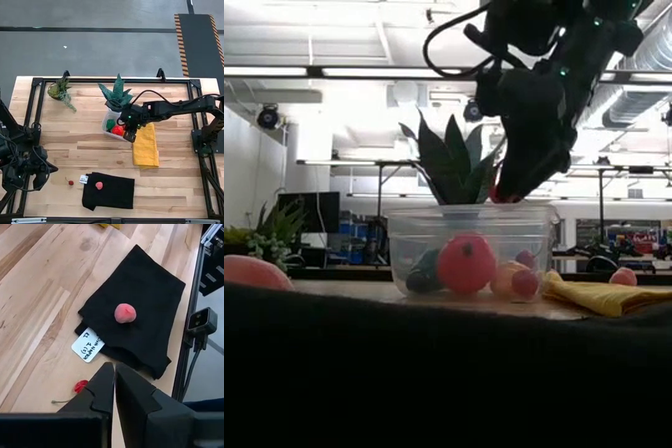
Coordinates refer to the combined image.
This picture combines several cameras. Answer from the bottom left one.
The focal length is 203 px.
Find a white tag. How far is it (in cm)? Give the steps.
Location: (88, 344)
Edges: (78, 355), (97, 336)
Size in the image = √((97 − 78)² + (355 − 336)²) = 27 px
Physical size ≈ 4.1 cm
Distance from the camera = focal length × physical size / size in the image = 203 × 4.1 / 27 = 30.8 cm
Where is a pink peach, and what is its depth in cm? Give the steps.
Location: (125, 313)
Edges: (114, 313), (136, 313)
Size in the image = 136 − 114 = 22 px
Physical size ≈ 3.5 cm
Distance from the camera = focal length × physical size / size in the image = 203 × 3.5 / 22 = 32.3 cm
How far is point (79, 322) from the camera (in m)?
0.309
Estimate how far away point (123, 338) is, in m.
0.316
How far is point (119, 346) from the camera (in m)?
0.306
